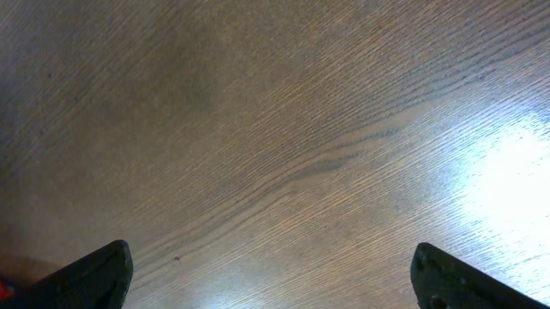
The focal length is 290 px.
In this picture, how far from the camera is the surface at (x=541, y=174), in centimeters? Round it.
Estimated at 22 centimeters.
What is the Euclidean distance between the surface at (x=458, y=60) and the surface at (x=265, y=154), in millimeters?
Somewhere around 163 millimeters.
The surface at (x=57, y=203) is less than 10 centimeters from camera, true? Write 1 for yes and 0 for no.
0
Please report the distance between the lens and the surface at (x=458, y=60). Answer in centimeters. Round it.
The camera is 21 centimeters from the surface at (x=458, y=60).
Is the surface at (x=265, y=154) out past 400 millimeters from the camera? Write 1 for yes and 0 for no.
0
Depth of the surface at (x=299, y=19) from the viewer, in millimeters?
About 220 millimeters from the camera.
